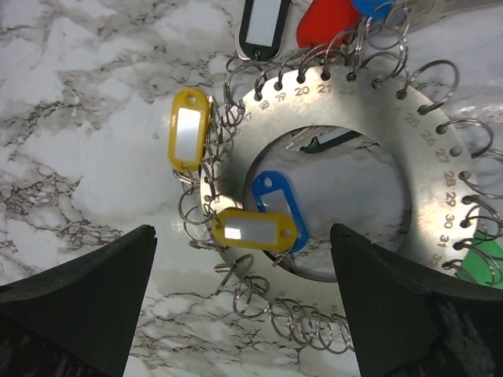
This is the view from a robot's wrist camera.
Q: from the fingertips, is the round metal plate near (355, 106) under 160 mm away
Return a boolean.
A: true
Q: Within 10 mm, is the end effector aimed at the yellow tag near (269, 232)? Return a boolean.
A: false
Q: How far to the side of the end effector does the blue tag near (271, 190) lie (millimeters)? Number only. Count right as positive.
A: 16
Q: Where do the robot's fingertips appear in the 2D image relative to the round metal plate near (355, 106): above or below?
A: below
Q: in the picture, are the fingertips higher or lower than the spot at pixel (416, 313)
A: higher
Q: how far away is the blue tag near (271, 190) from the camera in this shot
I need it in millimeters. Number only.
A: 174
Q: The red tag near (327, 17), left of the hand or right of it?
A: right
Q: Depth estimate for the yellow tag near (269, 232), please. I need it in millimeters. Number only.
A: 174
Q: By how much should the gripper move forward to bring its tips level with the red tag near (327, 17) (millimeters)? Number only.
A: 69
